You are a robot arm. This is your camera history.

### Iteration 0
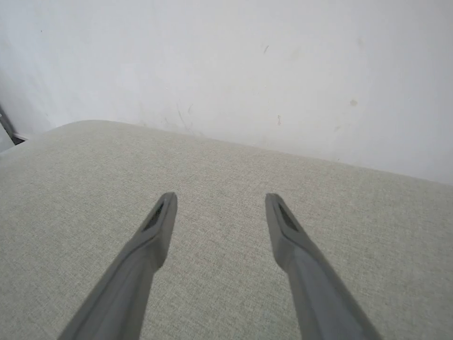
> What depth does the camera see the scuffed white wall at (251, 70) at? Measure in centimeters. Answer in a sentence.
The depth of the scuffed white wall at (251, 70) is 45.4 centimeters.
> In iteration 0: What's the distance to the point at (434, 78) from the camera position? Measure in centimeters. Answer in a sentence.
The camera is separated from the point at (434, 78) by 31.7 centimeters.
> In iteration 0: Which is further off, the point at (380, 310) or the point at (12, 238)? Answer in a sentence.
Checking the point at (380, 310) against the point at (12, 238), the farther from the camera turns out to be the point at (12, 238).

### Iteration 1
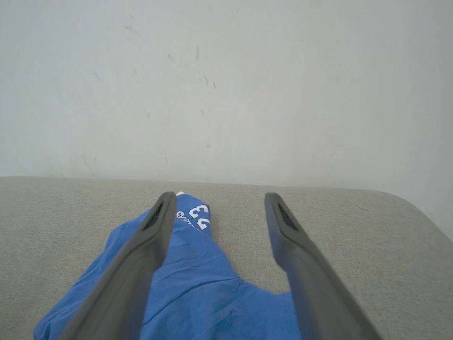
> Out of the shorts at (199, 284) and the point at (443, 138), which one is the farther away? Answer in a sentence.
For the shorts at (199, 284) versus the point at (443, 138), the deeper object is the point at (443, 138).
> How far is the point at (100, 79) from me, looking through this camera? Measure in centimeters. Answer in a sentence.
The point at (100, 79) has a depth from the camera of 59.0 centimeters.
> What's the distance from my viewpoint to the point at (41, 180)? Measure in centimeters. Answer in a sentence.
The point at (41, 180) is at a depth of 56.3 centimeters.

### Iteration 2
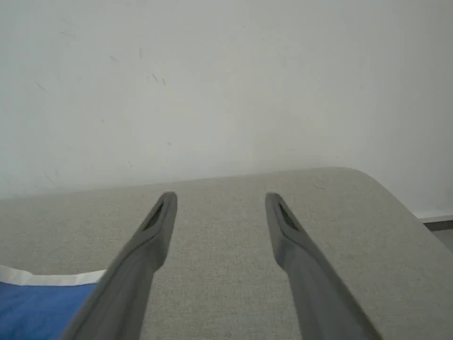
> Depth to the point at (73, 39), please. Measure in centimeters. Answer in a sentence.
Seen from the camera, the point at (73, 39) lies at a depth of 49.9 centimeters.
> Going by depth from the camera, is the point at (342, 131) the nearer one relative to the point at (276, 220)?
nope
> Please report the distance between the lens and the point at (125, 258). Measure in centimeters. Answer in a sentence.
The point at (125, 258) lies at roughly 7.2 centimeters from the camera.
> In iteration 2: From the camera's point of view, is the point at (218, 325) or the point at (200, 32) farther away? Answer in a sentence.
Seen from the camera, of the point at (200, 32) and the point at (218, 325) the further one is the point at (200, 32).
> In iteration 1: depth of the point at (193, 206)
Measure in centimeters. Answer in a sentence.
The point at (193, 206) sits 35.6 centimeters from the camera.
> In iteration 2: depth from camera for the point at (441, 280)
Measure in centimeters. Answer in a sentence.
The estimated depth of the point at (441, 280) from the camera is 24.9 centimeters.
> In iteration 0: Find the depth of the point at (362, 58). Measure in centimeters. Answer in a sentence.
Measured from the camera, the point at (362, 58) is 35.1 centimeters away.
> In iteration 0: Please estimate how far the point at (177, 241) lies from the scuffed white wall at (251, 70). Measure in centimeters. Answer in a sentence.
The point at (177, 241) and the scuffed white wall at (251, 70) are 36.6 centimeters apart.
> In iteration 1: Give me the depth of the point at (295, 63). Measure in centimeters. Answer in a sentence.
The point at (295, 63) is at a depth of 50.7 centimeters.
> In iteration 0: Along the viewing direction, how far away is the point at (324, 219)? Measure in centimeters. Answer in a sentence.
The distance between the camera and the point at (324, 219) comes out to 21.2 centimeters.
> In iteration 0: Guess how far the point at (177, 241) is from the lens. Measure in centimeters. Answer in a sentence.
The camera sees the point at (177, 241) at a depth of 20.2 centimeters.
